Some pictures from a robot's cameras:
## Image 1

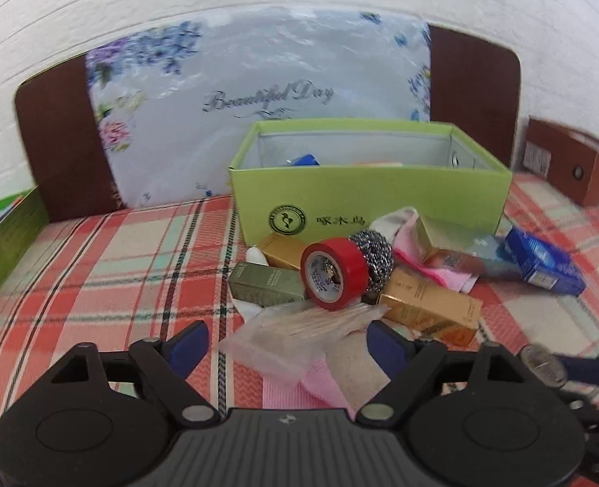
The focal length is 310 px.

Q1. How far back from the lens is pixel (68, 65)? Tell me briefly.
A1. Pixel (68, 65) sits about 0.282 m away.

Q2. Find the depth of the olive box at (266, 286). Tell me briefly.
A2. It's about 0.221 m away.

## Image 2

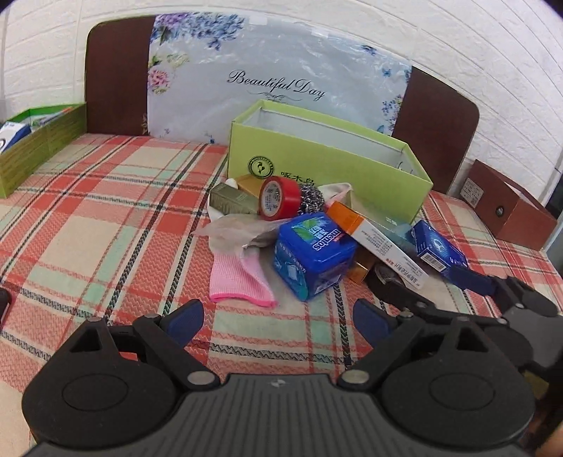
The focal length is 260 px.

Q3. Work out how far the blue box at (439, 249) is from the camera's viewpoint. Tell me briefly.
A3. About 0.285 m.

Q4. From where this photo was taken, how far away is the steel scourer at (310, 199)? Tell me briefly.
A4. 0.273 m or so.

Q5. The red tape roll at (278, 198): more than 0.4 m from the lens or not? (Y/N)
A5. N

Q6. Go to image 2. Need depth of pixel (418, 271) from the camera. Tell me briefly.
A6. 0.237 m, roughly.

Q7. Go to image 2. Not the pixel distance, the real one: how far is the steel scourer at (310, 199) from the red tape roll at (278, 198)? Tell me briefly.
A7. That's roughly 0.040 m.

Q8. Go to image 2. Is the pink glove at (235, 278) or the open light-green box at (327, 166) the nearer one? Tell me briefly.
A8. Looks like the pink glove.

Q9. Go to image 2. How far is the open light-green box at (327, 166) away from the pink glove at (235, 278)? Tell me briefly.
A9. They're about 0.185 m apart.

